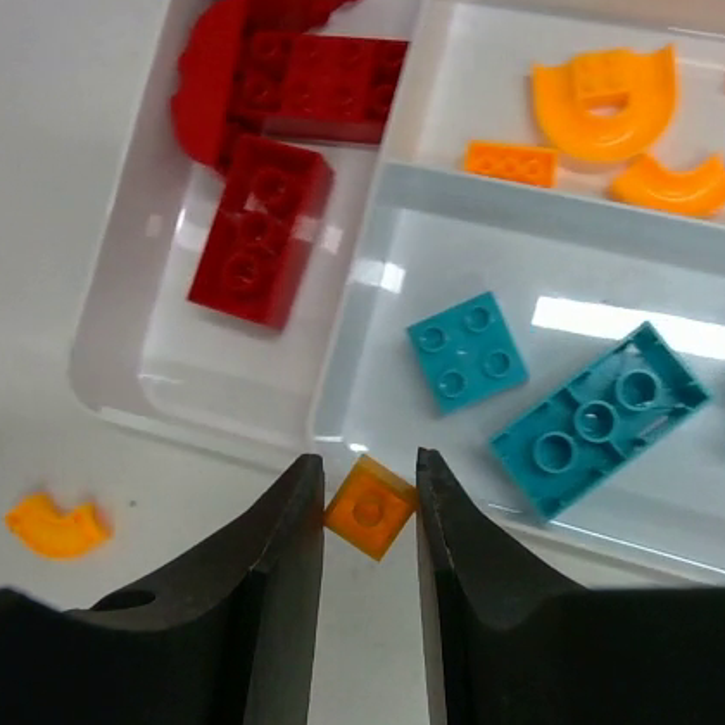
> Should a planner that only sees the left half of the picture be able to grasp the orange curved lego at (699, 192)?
no
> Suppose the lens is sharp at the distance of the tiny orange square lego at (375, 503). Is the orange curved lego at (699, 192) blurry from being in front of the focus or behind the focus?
behind the focus
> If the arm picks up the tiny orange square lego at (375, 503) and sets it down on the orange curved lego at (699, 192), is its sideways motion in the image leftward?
no
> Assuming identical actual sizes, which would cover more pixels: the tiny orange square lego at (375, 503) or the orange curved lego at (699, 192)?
the tiny orange square lego
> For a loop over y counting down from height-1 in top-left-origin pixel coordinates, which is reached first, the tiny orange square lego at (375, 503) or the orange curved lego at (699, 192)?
the tiny orange square lego
